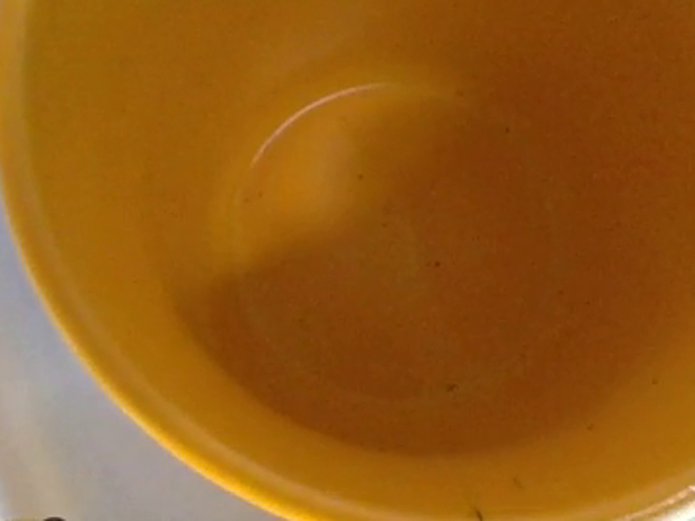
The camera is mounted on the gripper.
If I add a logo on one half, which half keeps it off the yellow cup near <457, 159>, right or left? left
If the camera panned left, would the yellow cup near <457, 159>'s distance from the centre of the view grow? yes
